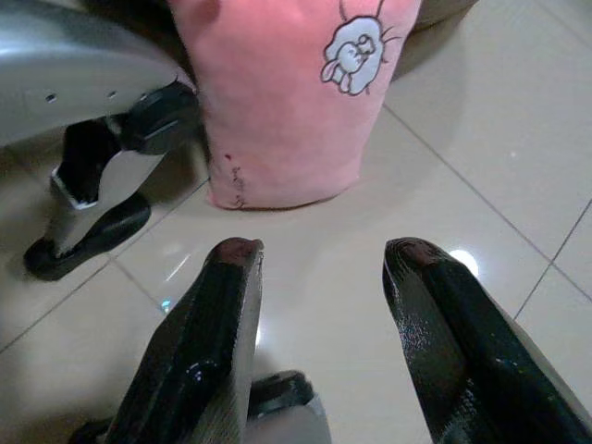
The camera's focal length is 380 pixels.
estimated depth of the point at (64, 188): 16 inches
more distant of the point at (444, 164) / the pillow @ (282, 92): The point at (444, 164)
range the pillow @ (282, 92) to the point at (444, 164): 18 inches
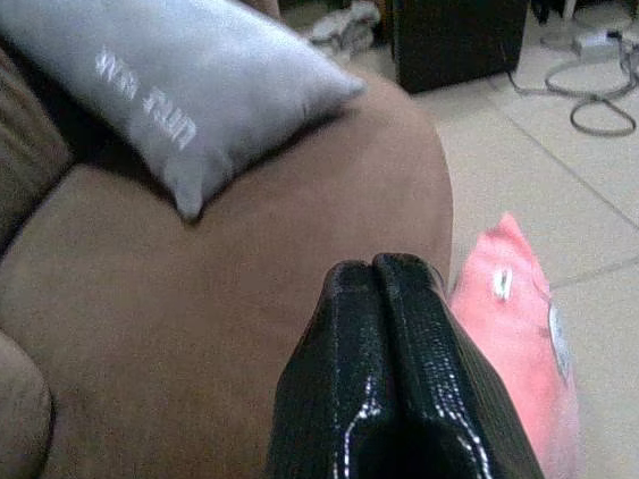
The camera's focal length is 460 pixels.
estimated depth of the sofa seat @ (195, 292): 16 inches
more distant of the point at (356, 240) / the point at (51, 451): The point at (356, 240)
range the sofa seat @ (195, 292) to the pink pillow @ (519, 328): 11 inches
